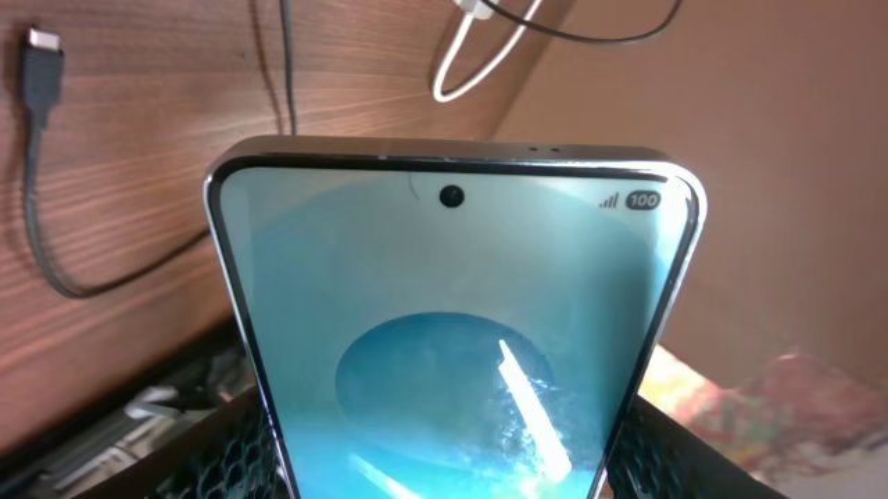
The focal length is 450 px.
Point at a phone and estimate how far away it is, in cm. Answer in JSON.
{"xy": [454, 270], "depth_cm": 6.9}
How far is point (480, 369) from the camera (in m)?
0.078
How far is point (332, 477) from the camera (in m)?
0.095
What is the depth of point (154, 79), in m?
0.208
